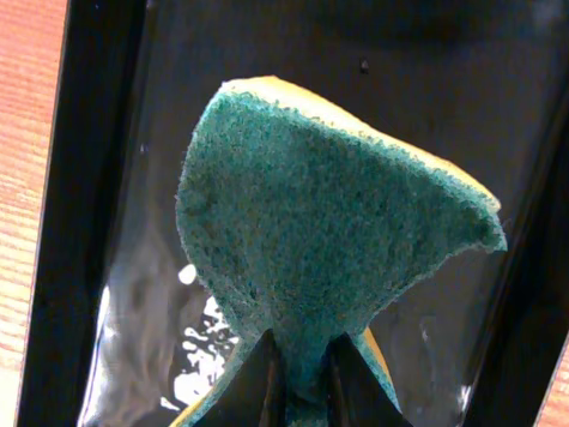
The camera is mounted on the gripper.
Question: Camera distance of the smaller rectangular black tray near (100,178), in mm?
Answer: That's 165 millimeters.

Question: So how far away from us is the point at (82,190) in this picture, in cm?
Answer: 15.8 centimeters.

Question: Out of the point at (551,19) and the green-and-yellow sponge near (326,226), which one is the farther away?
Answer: Farther: the point at (551,19)

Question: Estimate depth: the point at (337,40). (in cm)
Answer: Approximately 15.4 centimeters.

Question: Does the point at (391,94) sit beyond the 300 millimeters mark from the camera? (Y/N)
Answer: N

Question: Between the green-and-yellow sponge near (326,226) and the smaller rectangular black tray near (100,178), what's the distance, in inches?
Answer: ~4.7 inches

